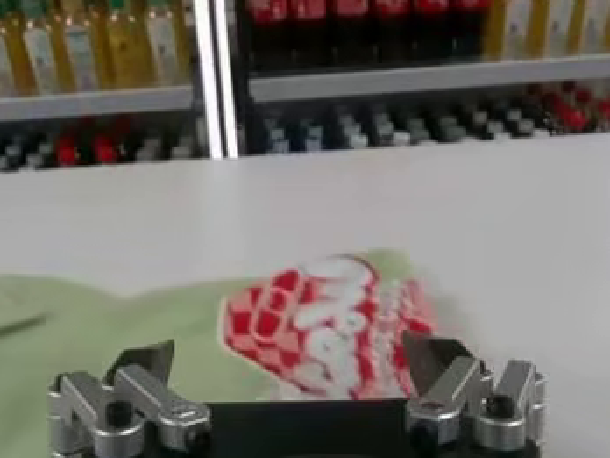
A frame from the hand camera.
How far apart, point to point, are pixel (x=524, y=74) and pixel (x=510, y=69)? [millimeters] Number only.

31

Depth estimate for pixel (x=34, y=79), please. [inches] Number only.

40.1

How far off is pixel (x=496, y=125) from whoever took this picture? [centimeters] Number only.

117.9

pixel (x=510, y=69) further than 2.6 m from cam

No.

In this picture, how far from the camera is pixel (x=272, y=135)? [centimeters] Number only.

122.7

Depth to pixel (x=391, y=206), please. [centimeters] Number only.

44.8

